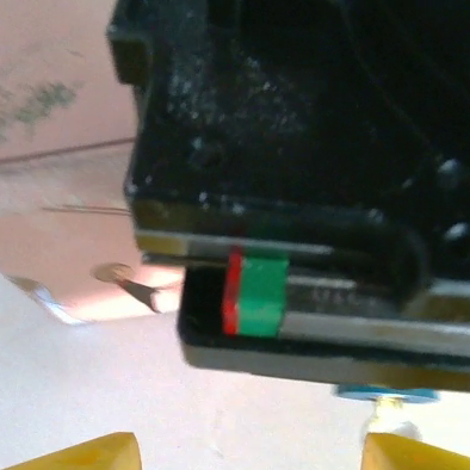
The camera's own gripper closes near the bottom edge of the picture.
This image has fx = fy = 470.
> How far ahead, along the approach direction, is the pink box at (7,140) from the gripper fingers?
Around 1.6 inches to go.
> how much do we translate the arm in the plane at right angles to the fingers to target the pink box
Shift it 2.2 inches to the left and 2.2 inches up.
